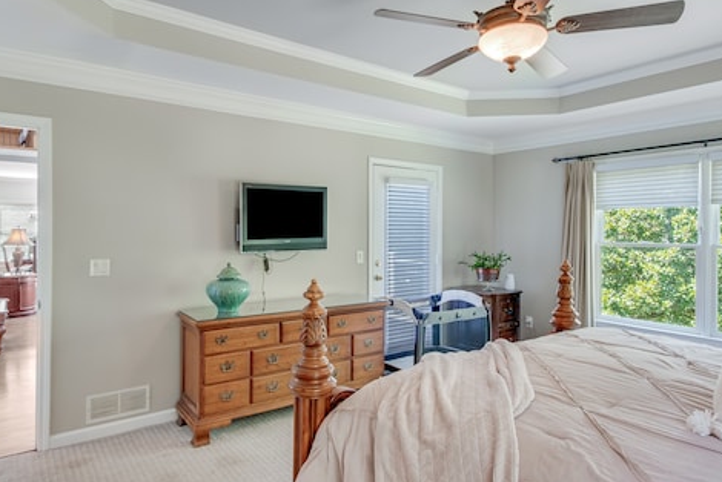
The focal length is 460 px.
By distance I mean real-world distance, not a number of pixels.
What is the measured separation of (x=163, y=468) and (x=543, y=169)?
14.6 feet

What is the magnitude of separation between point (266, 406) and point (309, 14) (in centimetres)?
269

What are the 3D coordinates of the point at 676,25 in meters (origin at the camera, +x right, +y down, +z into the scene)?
(2.00, -1.37, 2.84)

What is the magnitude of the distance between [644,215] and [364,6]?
3.35 meters

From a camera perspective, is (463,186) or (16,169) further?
(16,169)

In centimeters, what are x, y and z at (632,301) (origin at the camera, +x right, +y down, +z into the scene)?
(263, 59, 445)

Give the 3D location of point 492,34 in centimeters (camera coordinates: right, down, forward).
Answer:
(61, -96, 211)

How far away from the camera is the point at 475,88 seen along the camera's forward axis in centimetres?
417

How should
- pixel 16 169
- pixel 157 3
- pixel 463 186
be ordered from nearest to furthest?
pixel 157 3 < pixel 463 186 < pixel 16 169

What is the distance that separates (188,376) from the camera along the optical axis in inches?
137

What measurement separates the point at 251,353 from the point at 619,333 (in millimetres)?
2437

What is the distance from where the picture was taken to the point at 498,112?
4.33 meters

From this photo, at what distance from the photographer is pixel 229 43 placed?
3045mm

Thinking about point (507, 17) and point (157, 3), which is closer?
point (507, 17)

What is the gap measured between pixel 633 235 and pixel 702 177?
79cm

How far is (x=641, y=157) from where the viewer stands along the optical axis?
4232 mm

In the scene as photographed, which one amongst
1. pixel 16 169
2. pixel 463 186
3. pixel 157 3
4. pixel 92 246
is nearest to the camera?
pixel 157 3

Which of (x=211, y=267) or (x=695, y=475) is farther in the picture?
(x=211, y=267)

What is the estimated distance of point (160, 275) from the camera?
3.51 meters

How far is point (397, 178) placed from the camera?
15.8 feet

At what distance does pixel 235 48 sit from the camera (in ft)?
10.1

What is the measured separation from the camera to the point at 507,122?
179 inches

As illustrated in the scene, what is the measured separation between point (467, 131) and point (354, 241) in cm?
179
